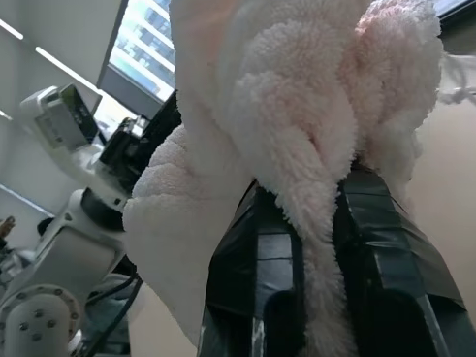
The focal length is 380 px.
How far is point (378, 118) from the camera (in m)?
0.086
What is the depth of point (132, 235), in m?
0.121
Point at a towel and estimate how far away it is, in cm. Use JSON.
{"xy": [304, 76], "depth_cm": 7.1}
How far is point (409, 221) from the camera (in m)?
0.062
